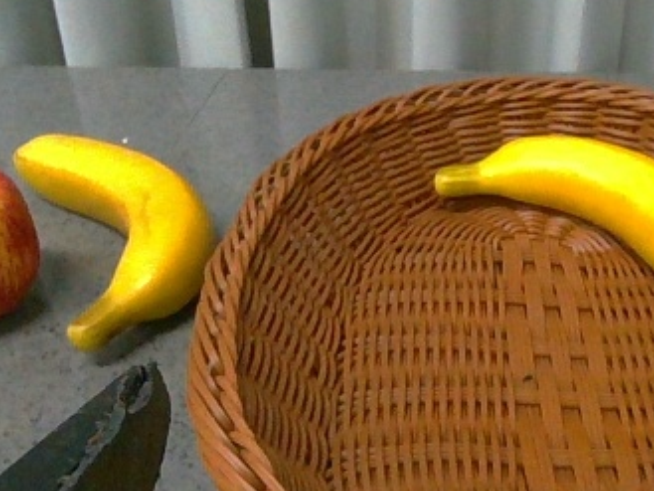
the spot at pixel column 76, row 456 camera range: 0.084 m
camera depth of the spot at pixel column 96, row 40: 0.658 m
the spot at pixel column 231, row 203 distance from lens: 0.455 m
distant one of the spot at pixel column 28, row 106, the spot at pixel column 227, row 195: the spot at pixel column 28, row 106
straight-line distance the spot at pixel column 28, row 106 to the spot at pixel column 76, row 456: 0.557 m
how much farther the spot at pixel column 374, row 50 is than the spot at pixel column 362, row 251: 0.290 m
